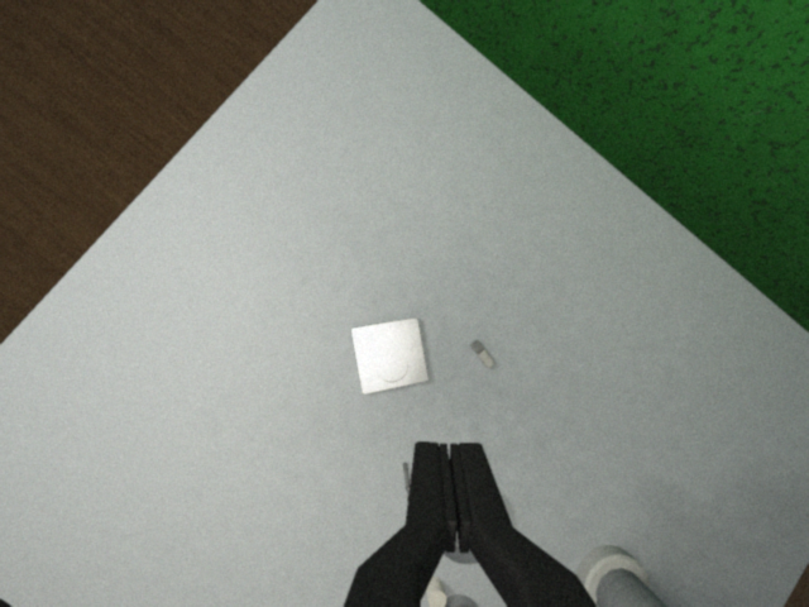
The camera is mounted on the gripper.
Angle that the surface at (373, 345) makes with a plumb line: 90°
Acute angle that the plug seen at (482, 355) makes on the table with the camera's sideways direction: 52°
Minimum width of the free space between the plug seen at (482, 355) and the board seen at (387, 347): 61 mm
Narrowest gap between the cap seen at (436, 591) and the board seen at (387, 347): 240 mm
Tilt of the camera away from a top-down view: 6°
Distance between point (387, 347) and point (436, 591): 291 mm
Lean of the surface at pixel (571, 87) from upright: 0°
